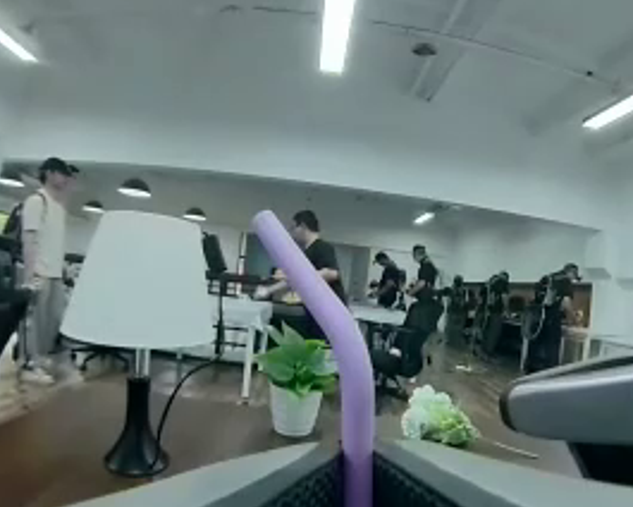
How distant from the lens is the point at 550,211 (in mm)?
4063

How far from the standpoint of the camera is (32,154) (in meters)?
3.953

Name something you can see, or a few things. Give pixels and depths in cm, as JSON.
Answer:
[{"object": "straw", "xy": [352, 352], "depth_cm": 10.0}]

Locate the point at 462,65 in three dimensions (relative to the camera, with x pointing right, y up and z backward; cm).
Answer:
(154.7, 205.9, -349.2)

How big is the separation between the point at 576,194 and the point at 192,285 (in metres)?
5.161

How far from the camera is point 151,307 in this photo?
1.459ft

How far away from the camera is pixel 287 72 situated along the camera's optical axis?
407.1 cm

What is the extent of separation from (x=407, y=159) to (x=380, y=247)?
1.481m

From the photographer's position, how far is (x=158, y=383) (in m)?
2.913

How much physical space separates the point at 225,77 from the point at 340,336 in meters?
4.607

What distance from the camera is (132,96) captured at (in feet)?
13.181

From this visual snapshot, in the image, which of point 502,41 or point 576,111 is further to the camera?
point 576,111

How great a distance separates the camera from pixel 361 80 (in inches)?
161.43

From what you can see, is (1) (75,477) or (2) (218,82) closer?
(1) (75,477)

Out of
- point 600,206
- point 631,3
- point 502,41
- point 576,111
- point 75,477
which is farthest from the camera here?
point 600,206

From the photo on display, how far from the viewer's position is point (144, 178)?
5255 mm

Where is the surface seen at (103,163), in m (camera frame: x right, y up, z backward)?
(-2.572, 1.087, -4.029)

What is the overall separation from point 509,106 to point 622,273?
2.639 m
